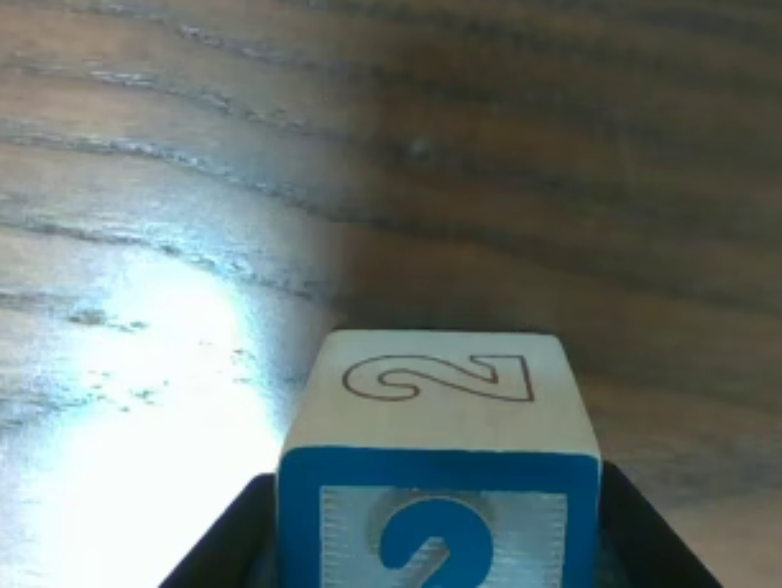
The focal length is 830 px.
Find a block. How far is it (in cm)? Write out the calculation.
Position in the image: (438, 474)
Opposite edges: (279, 512), (596, 512)
Size in the image = 596 - 279 = 317 px
Actual size ~ 2.9 cm
Depth = focal length * actual size / size in the image = 830 * 2.9 / 317 = 7.6 cm
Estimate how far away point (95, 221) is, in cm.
10.3
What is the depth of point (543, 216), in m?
0.101
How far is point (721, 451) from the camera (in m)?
0.107
